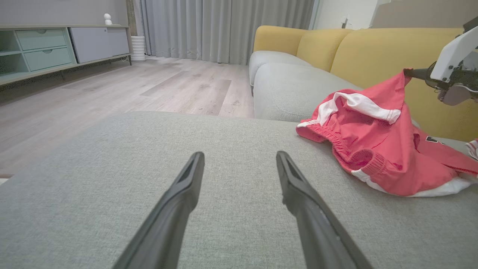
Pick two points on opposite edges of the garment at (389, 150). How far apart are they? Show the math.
Actual span ≈ 23.7 cm
Edge pixels: (341, 90), (426, 196)
Apparent span = √((426 − 341)² + (196 − 90)²) = 136 px
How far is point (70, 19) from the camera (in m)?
1.81
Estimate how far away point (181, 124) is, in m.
0.37
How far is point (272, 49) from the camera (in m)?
2.51
